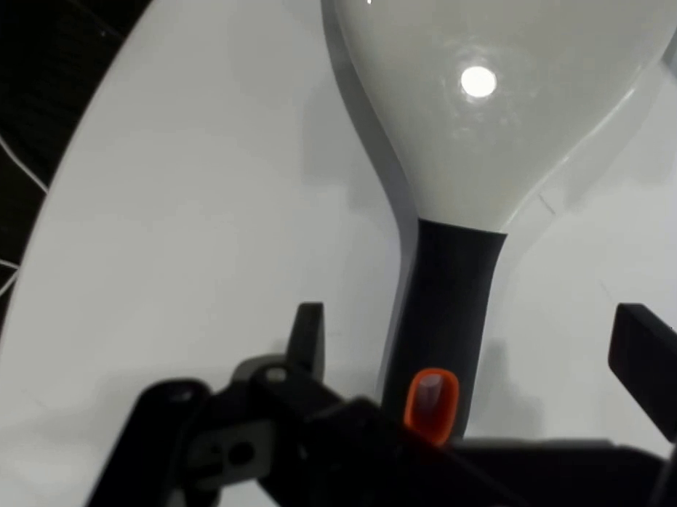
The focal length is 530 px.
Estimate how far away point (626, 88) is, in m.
0.220
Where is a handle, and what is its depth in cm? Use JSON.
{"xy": [452, 298], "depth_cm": 22.1}
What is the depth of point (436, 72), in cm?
21.7
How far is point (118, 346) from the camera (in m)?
0.241
